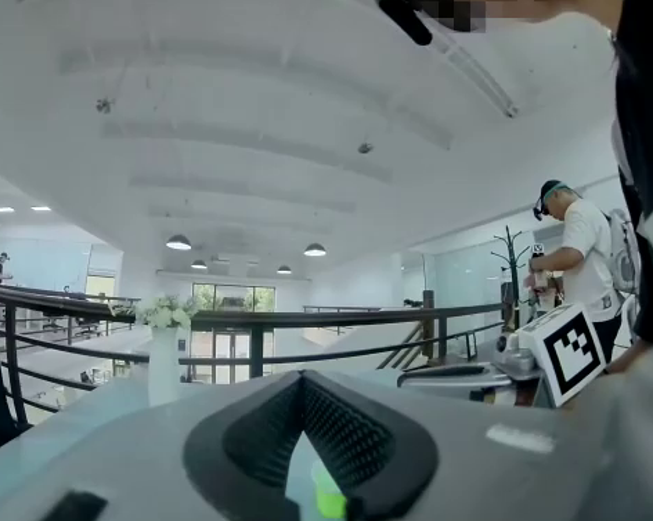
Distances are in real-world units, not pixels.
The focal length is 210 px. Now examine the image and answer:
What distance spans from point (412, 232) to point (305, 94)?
329.9cm

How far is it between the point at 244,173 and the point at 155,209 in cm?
250.4

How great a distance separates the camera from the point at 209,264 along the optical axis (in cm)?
581.9

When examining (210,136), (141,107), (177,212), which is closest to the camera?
(141,107)

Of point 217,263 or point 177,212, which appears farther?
point 217,263

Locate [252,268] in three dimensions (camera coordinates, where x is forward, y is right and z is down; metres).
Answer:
(6.253, -2.302, 0.249)

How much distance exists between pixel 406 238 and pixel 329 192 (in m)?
1.963

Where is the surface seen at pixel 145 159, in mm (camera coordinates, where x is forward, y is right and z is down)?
(2905, -3322, -1995)

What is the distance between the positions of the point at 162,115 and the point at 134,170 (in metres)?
1.653

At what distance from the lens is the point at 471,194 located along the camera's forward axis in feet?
11.492

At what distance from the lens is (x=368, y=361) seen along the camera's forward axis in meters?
2.902

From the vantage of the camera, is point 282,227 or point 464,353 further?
point 282,227

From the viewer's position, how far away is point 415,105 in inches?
100.49

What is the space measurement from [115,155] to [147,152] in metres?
0.663

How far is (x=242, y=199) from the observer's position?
4.519 meters

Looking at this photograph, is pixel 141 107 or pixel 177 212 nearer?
pixel 141 107

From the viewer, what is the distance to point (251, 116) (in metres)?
2.679

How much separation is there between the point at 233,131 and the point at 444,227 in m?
4.078

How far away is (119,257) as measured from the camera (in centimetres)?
348.2

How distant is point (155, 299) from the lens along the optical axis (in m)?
0.426

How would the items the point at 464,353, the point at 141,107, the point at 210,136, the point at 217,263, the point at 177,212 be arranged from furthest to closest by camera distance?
the point at 217,263
the point at 177,212
the point at 210,136
the point at 141,107
the point at 464,353

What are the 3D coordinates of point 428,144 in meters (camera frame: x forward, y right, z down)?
(3.286, 1.785, -2.002)

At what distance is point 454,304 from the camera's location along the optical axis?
471.4 cm
